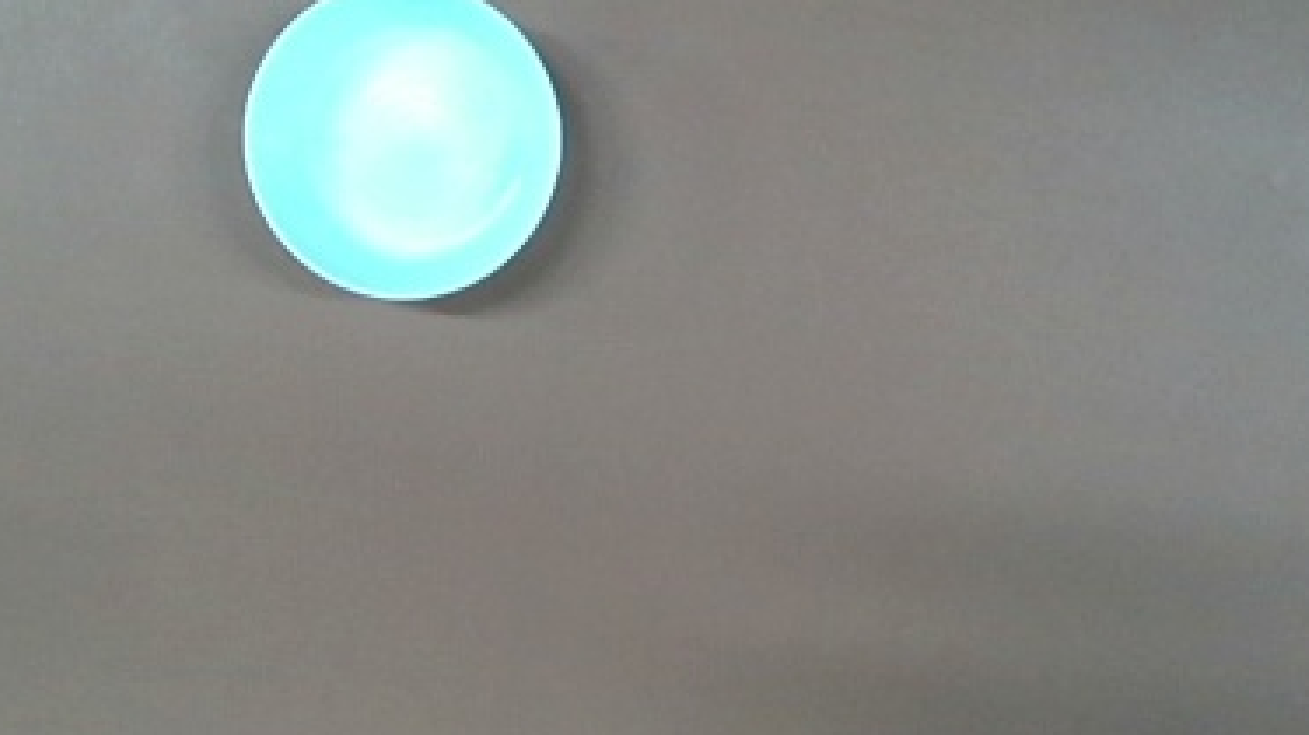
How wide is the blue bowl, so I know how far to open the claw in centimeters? 12.4 cm wide.
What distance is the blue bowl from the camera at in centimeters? The camera is 54.3 cm from the blue bowl.
